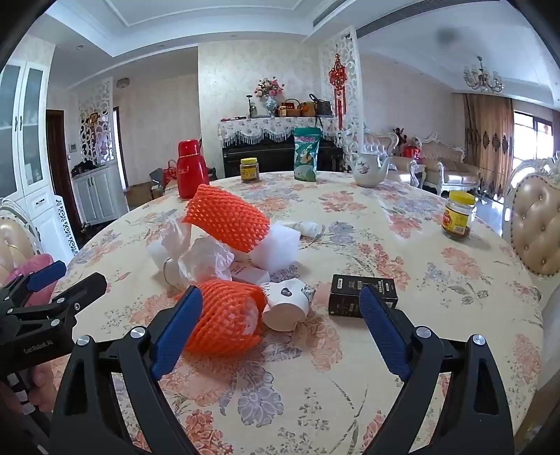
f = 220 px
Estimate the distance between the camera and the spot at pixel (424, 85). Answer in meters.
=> 2.99 m
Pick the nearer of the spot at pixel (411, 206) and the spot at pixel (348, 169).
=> The spot at pixel (411, 206)
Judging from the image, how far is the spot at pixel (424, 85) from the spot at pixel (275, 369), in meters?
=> 5.19 m
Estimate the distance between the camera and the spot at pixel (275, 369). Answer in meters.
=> 0.19 m
